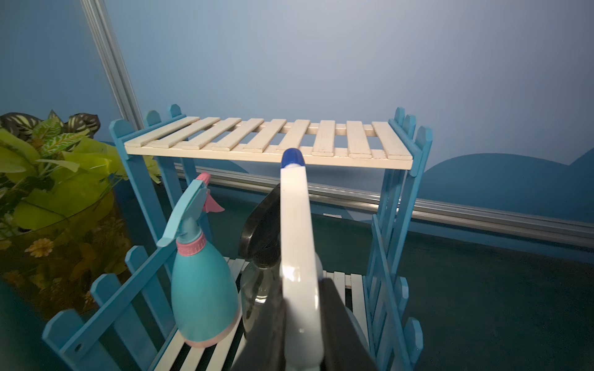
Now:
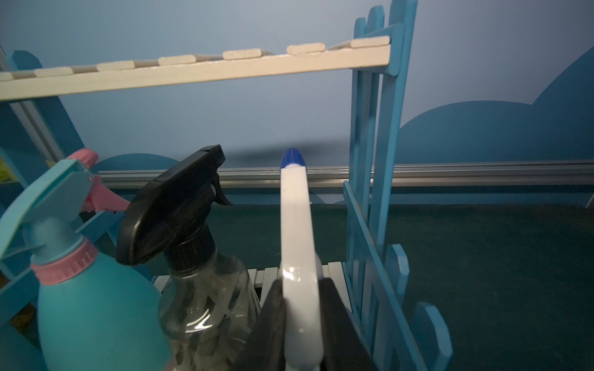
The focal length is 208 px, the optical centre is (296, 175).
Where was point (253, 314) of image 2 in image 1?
hidden
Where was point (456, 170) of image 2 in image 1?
[480, 214]
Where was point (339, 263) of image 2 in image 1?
[360, 276]
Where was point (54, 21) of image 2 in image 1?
[163, 51]
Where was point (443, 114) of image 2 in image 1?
[474, 162]
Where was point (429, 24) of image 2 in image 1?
[469, 85]
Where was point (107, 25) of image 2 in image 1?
[200, 57]
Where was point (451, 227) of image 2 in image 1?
[467, 265]
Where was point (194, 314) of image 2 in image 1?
[262, 292]
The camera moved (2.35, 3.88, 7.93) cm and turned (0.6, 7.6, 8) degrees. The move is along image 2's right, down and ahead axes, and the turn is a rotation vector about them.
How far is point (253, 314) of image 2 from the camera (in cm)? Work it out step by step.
Match in image 1: hidden, so can't triangulate
Estimated depth ~ 18.1 cm
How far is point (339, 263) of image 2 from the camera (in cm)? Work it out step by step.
Match in image 1: (360, 276)
Lens distortion: small, but non-square pixels can throw off triangulation
Estimated depth ~ 31.4 cm
